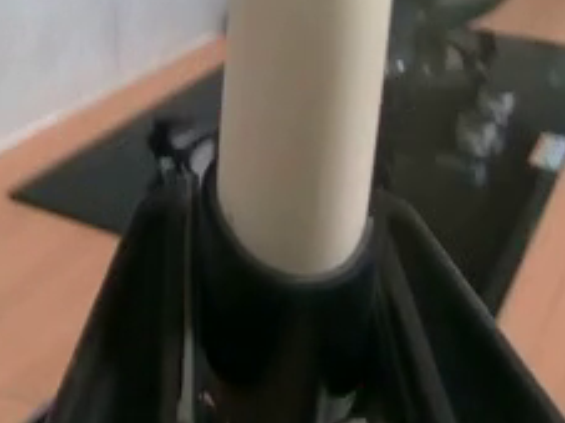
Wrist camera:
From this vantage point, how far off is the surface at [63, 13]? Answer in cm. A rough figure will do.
87
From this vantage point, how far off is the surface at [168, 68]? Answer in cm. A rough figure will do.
104
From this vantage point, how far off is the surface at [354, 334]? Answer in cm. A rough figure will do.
10
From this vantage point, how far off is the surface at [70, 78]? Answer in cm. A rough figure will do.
91
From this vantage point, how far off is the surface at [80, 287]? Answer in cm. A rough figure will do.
61
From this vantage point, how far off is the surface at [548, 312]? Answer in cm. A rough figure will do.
60
